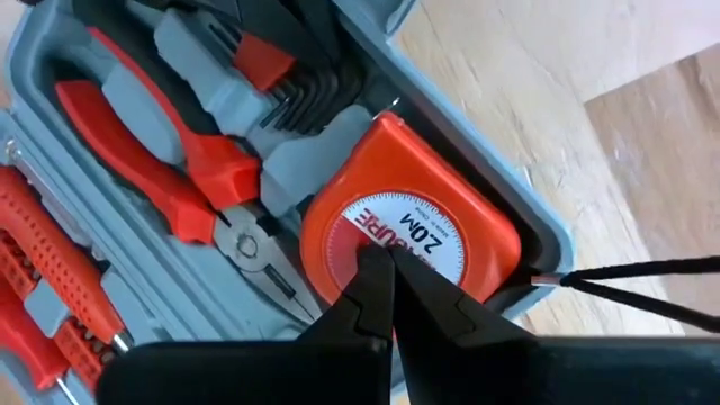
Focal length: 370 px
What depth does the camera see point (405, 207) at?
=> ~0.107 m
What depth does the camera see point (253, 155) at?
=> ~0.124 m
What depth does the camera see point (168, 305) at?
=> ~0.136 m
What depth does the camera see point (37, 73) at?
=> ~0.135 m
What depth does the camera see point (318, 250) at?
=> ~0.116 m
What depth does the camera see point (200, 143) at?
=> ~0.121 m
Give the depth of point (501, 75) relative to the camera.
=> ~0.096 m
